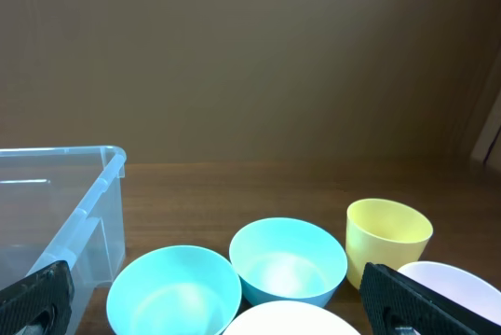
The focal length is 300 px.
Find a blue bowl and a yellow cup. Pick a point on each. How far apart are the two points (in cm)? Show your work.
Blue bowl: pixel (174, 296), depth ≈ 31.7 cm
Yellow cup: pixel (389, 229), depth ≈ 33.8 cm
Difference across the image ≈ 24.7 cm
Depth difference = 33.8 - 31.7 = 2.1 cm
Distance = sqrt(difference across the image^2 + depth difference^2) = sqrt(24.7^2 + 2.1^2) = 24.8 cm
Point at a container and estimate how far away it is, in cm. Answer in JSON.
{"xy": [33, 198], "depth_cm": 36.1}
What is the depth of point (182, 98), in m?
0.582
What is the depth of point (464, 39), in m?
0.564
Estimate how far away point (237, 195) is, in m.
0.512
